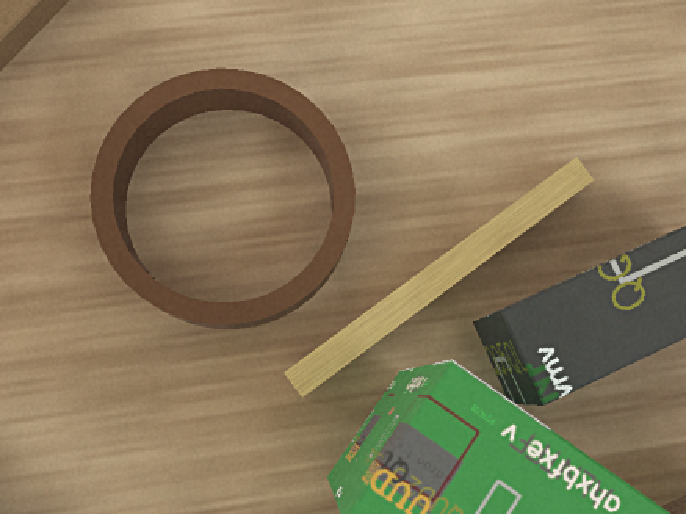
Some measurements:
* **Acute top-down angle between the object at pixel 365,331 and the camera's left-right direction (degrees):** 36
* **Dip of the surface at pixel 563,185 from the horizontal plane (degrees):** 0
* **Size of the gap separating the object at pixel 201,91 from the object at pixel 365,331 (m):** 0.017
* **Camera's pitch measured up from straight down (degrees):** 9
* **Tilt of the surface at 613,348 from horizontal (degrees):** 0
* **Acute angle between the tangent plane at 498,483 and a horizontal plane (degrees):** 0
